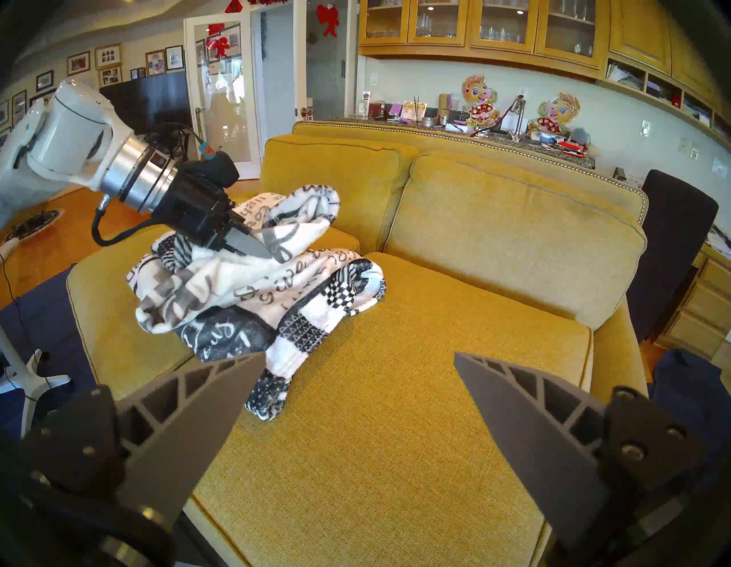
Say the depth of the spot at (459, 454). 314 mm
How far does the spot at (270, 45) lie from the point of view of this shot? 2772 mm
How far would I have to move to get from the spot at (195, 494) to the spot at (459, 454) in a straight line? 328 mm
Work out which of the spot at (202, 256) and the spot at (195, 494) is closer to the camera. The spot at (195, 494)
